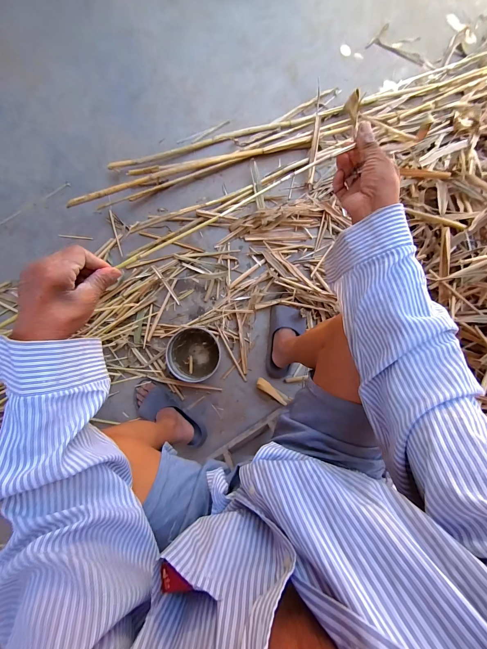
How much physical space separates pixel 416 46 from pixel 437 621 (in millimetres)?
1665

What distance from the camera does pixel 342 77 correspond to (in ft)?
3.163

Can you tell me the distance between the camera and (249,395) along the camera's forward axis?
2.751ft

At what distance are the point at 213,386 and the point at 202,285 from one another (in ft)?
1.085

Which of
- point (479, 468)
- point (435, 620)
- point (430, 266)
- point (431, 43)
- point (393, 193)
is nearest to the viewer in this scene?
point (435, 620)

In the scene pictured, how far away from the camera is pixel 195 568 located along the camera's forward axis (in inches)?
9.52

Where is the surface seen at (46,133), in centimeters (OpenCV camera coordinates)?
(-64.9, -63.0, 84.2)

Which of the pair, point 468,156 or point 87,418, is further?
point 468,156

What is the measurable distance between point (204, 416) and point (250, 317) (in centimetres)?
35.4

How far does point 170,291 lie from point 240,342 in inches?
11.06

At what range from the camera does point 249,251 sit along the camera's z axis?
0.850 meters

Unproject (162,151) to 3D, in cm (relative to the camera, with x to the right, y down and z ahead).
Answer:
(-26.5, -56.7, 83.8)

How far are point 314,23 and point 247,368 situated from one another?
1.320m

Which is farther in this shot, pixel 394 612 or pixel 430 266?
pixel 430 266

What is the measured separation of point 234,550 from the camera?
27.4cm

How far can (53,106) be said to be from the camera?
0.861 metres

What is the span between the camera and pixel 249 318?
84.1 cm

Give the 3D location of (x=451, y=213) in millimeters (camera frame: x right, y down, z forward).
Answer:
(627, -335, 770)

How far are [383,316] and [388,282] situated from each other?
43mm

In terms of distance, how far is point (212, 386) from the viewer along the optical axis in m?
0.826

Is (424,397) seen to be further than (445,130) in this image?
No

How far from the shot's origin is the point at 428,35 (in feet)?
3.545

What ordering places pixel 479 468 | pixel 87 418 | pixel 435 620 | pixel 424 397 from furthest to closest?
1. pixel 87 418
2. pixel 424 397
3. pixel 479 468
4. pixel 435 620
